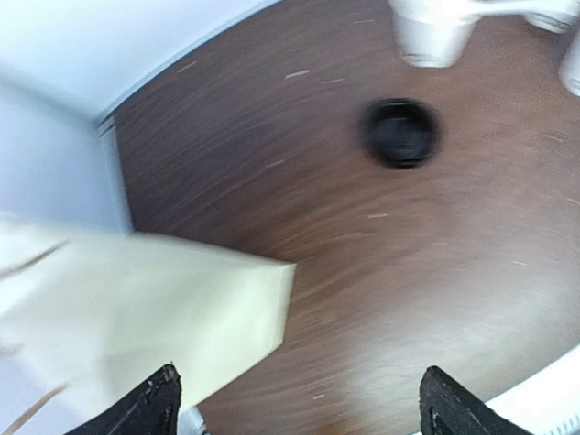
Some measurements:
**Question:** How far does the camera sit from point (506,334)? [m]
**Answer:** 0.298

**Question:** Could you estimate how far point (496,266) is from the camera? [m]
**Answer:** 0.315

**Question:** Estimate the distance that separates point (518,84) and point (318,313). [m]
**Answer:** 0.427

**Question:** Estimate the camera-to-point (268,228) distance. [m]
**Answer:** 0.405

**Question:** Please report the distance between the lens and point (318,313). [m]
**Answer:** 0.371

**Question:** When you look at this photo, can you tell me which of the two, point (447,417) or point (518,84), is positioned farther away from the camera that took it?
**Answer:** point (518,84)

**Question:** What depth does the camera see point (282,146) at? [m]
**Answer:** 0.415

